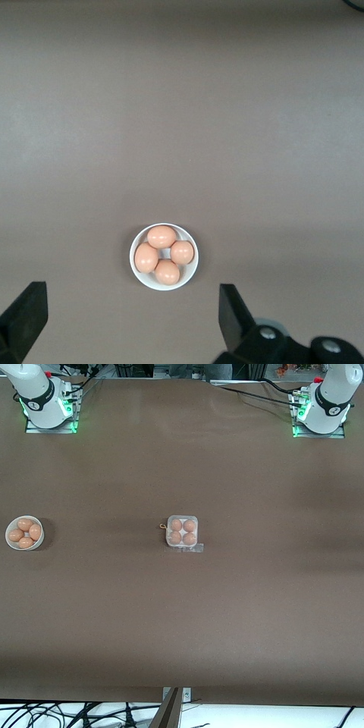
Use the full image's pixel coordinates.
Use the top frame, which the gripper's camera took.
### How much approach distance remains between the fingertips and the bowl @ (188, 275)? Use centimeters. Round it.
It's 33 cm.

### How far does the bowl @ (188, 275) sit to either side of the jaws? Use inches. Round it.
Estimate: 3 in right.

